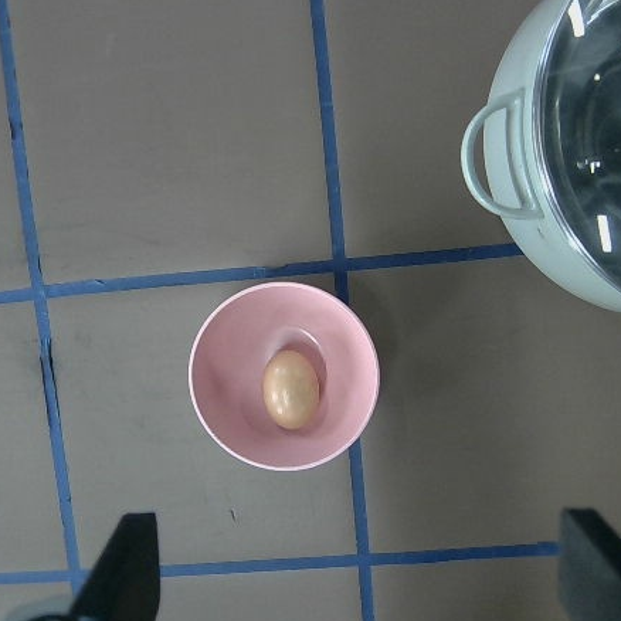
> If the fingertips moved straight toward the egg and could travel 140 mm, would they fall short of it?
yep
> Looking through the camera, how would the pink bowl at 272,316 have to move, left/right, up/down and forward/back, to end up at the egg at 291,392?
right 14 mm; down 54 mm; back 16 mm
